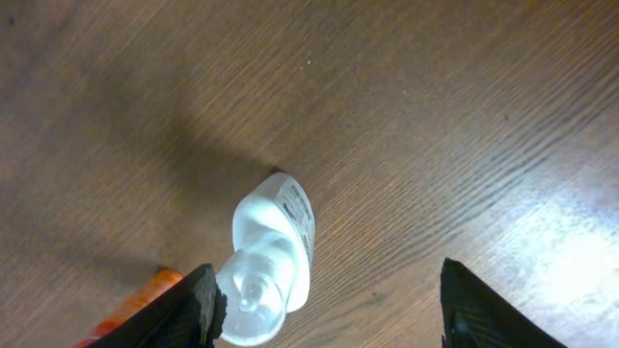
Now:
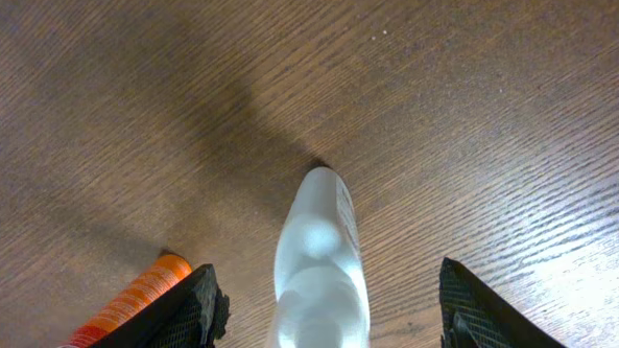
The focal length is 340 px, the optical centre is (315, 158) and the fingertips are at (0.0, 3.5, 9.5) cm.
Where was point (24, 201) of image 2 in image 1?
[33, 244]
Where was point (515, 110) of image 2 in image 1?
[418, 105]
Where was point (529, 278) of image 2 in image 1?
[461, 237]
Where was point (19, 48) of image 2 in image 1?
[21, 118]
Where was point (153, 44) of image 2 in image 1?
[133, 96]
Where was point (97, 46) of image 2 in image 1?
[86, 105]
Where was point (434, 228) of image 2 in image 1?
[377, 208]
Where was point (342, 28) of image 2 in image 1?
[276, 65]
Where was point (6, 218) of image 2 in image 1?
[18, 263]
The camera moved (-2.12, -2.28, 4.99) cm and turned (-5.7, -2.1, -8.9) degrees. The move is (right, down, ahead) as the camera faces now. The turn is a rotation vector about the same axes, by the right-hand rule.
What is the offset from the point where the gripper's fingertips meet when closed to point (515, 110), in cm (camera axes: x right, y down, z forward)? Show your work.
In image 1: (418, 105)
Lens distortion: small
Without the rotation = (418, 105) rotated by (5.7, 2.1, 8.9) degrees = (444, 87)
Shift in x = 444 - 515 = -71 px
Pixels from centre = 444 - 315 = 129 px
Depth = (focal length * move right - pixels from centre * move ahead) / shift = (340 * (-2.12) - 129 * 4.99) / (-71) = (-720.8 - 643.71) / (-71) = -1364.51 / (-71) = 19.2 cm
Right of the camera = (x - centre x) * depth / focal length = (515 - 315) * 19.2 / 340 = 11.3 cm
Down from the camera = (y - centre y) * depth / focal length = (110 - 158) * 19.2 / 340 = -2.7 cm
Offset = (right, down, depth) - fingertips = (11.3, -2.7, 19.2) - (0.0, 3.5, 9.5) = (11.3, -6.2, 9.7) cm
Between the fingers? no
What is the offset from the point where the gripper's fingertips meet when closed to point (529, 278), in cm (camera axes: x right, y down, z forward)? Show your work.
In image 1: (461, 237)
Lens distortion: small
Without the rotation = (461, 237) rotated by (5.7, 2.1, 8.9) degrees = (461, 225)
Shift in x = 461 - 529 = -68 px
Pixels from centre = 461 - 315 = 146 px
Depth = (focal length * move right - pixels from centre * move ahead) / shift = (340 * (-2.12) - 146 * 4.99) / (-68) = (-720.8 - 728.54) / (-68) = -1449.34 / (-68) = 21.3 cm
Right of the camera: about 13.6 cm
Down from the camera: about 7.6 cm
Offset = (right, down, depth) - fingertips = (13.6, 7.6, 21.3) - (0.0, 3.5, 9.5) = (13.6, 4.1, 11.8) cm
Between the fingers? no
